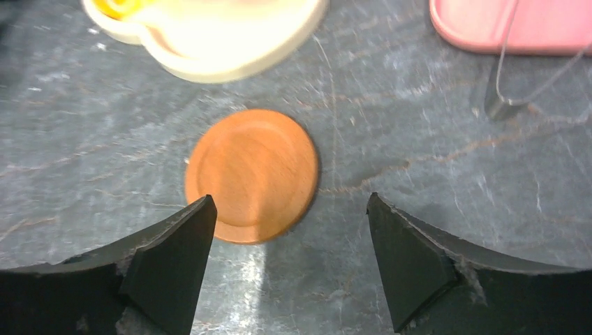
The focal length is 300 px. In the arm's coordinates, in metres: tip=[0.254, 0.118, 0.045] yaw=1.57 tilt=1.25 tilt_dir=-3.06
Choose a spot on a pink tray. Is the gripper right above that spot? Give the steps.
Pink tray: pixel (551, 27)
Going straight down, the gripper lands at: (304, 215)
Error right in the image ≈ 0.154 m
Error up in the image ≈ 0.106 m
Image right, in the arm's axes = (cos(yaw), sin(yaw)) = (cos(1.57), sin(1.57)) = (0.001, 1.000)
Image up, in the arm's axes = (-sin(yaw), cos(yaw)) = (-1.000, 0.001)
Move = error right × image right + error up × image up = 0.154 × (0.001, 1.000) + 0.106 × (-1.000, 0.001) = (-0.106, 0.154) m
Goal = tip + move = (0.254, 0.118) + (-0.106, 0.154) = (0.148, 0.272) m
Length of the move = √((-0.106)² + 0.154²) = 0.187 m
Lined up (within 0.02 m)? 0.187 ≥ 0.02, so no
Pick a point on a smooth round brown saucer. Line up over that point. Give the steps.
Smooth round brown saucer: pixel (253, 160)
Going straight down, the gripper lands at: (304, 215)
Error right in the image ≈ -0.032 m
Error up in the image ≈ 0.036 m
Image right, in the arm's axes = (cos(yaw), sin(yaw)) = (cos(1.57), sin(1.57)) = (0.001, 1.000)
Image up, in the arm's axes = (-sin(yaw), cos(yaw)) = (-1.000, 0.001)
Move = error right × image right + error up × image up = -0.032 × (0.001, 1.000) + 0.036 × (-1.000, 0.001) = (-0.036, -0.032) m
Goal = tip + move = (0.254, 0.118) + (-0.036, -0.032) = (0.218, 0.086) m
Length of the move = √((-0.036)² + (-0.032)²) = 0.048 m
Lined up already (within 0.02 m)? 0.048 ≥ 0.02, so no
